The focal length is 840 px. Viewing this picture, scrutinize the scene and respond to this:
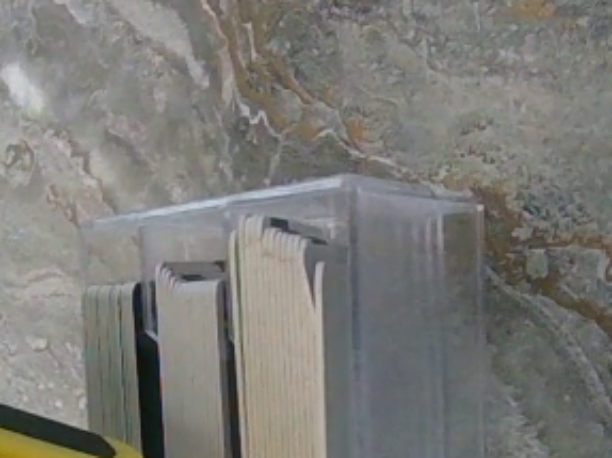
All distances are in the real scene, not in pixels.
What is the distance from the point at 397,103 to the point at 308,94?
0.091 ft

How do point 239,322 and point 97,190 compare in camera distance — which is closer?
point 239,322

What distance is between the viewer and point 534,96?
163 millimetres

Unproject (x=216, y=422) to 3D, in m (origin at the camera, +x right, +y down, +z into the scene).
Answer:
(-0.014, 0.030, 0.126)

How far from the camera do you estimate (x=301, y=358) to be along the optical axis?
0.11m

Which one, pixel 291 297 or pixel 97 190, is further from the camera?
pixel 97 190

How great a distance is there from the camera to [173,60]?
9.49 inches

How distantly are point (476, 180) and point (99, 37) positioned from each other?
0.14m

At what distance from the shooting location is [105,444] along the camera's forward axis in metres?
0.12

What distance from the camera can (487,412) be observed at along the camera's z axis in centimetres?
16.9

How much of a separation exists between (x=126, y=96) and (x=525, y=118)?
13.5 centimetres

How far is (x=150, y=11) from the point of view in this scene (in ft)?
0.82

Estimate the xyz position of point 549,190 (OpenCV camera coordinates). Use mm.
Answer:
(46, -7, 160)

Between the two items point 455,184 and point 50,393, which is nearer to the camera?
point 455,184

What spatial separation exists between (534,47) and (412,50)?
2.9 cm

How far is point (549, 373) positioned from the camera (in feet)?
0.52

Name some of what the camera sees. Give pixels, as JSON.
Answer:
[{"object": "clear box", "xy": [414, 371]}]

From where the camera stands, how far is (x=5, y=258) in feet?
1.03
